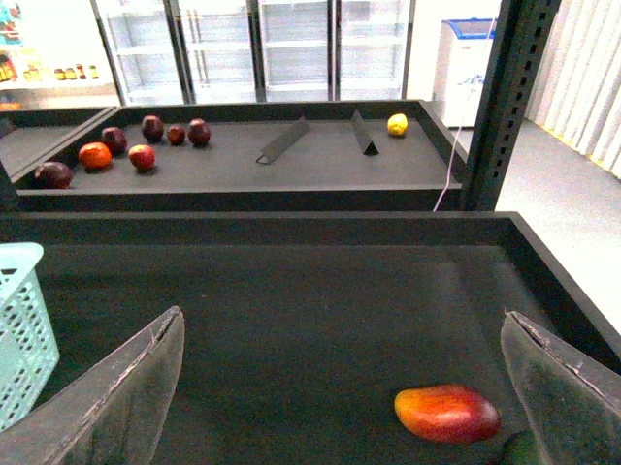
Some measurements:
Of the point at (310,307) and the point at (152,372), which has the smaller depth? the point at (152,372)
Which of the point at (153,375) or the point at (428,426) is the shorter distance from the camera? the point at (153,375)
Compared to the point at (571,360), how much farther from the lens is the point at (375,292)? about 0.639 m
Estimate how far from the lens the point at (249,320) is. about 0.660 m
